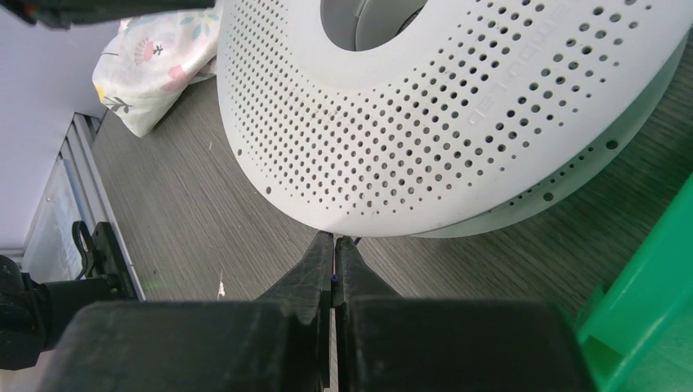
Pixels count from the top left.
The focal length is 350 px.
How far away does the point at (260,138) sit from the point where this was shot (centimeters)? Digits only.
16.3
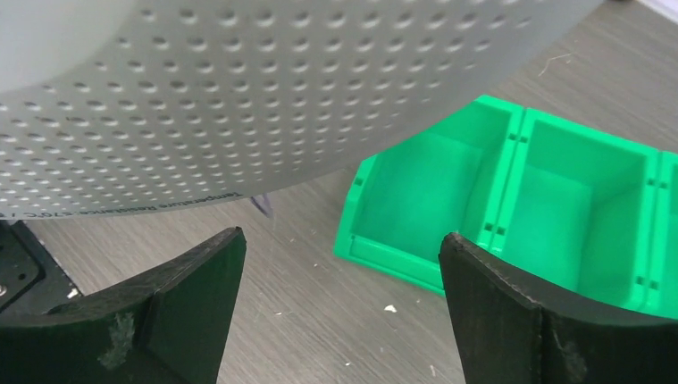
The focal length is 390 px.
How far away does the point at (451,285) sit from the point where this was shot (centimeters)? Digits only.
13.4
